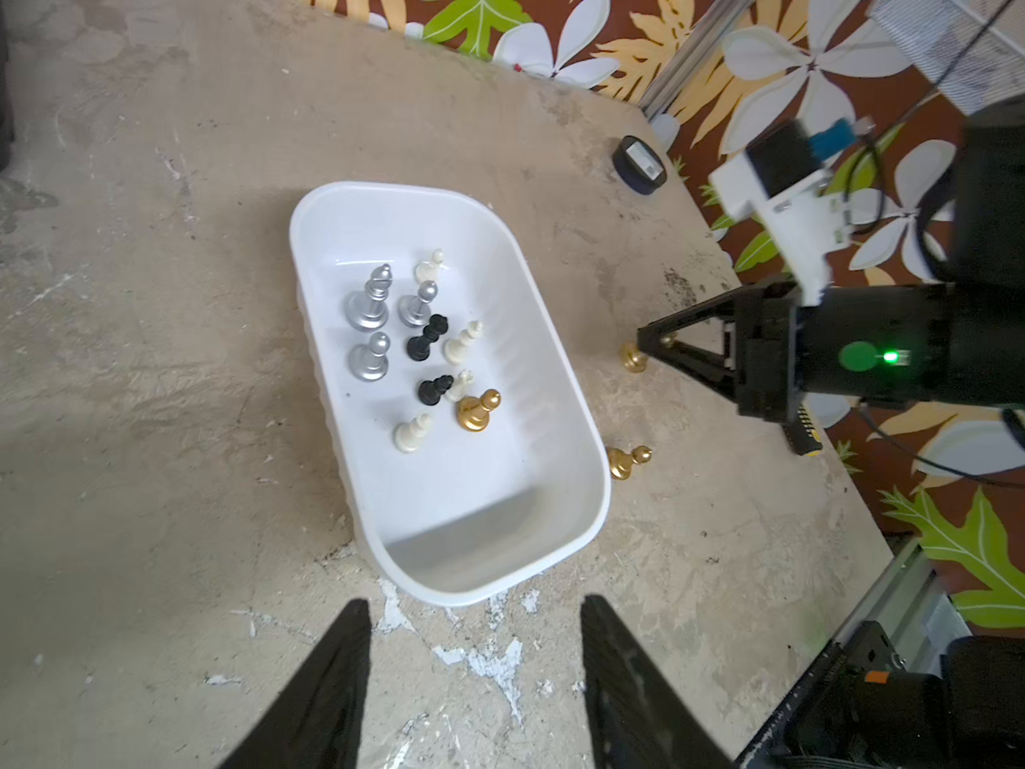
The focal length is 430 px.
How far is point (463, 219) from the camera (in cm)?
33.2
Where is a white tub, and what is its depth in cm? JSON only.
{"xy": [475, 511], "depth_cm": 29.5}
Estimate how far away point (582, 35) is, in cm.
62.3
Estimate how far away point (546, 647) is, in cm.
28.3
